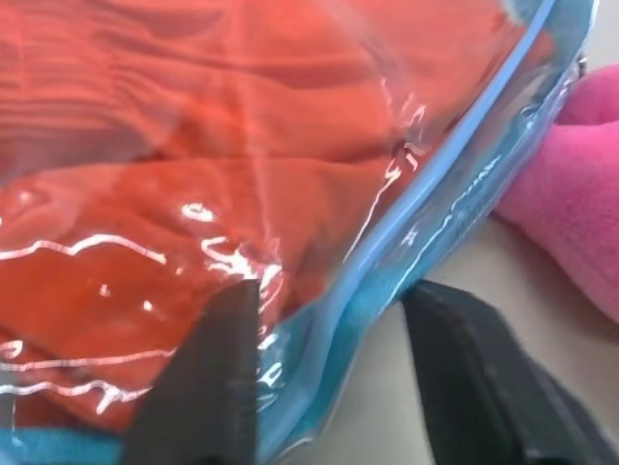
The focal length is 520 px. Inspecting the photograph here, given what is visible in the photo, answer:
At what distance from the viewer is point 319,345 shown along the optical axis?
92 mm

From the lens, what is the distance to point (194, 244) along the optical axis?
0.107 metres

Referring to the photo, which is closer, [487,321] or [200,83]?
[487,321]

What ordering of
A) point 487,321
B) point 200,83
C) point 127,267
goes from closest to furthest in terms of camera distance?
point 487,321, point 127,267, point 200,83

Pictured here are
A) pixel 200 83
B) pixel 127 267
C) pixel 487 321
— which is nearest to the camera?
pixel 487 321

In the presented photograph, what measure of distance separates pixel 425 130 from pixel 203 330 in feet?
0.289

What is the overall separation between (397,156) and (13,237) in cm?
9.0

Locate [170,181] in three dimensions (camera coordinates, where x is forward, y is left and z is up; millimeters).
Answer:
(114, 31, 11)

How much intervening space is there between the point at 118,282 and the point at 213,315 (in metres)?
0.031

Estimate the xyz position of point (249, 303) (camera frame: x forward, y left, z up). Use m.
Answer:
(0.081, 0.010, -0.011)

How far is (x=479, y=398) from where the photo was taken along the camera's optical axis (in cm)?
6.9

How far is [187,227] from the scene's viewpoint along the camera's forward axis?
0.109 metres

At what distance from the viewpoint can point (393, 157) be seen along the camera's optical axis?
0.132 metres

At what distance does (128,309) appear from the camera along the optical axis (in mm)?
98

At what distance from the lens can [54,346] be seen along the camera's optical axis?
0.296ft

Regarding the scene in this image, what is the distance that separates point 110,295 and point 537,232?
112 millimetres

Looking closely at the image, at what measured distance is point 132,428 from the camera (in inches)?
2.52

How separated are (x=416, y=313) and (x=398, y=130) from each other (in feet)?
0.207

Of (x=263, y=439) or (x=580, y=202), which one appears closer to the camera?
(x=263, y=439)

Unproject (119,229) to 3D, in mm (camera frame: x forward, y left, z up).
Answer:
(106, 40, 1)

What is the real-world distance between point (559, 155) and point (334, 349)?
3.57 inches

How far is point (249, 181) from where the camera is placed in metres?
0.119

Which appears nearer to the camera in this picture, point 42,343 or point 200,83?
point 42,343
